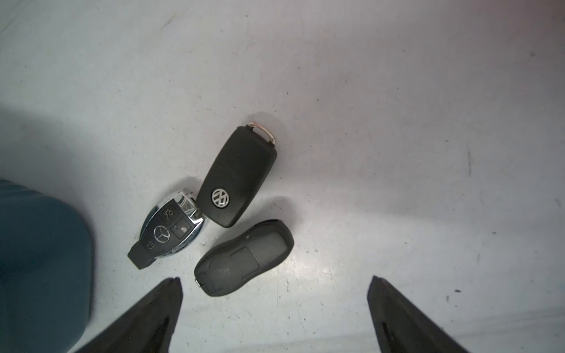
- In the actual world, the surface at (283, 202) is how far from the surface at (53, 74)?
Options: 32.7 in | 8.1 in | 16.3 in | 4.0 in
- 8.1 in
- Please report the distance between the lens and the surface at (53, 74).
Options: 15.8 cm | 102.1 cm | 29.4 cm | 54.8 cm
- 15.8 cm
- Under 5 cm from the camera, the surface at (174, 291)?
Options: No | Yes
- No
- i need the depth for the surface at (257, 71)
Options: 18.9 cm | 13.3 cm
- 13.3 cm
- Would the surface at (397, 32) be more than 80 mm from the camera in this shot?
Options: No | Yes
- Yes
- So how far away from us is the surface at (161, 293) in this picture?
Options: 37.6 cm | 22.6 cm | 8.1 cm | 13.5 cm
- 8.1 cm
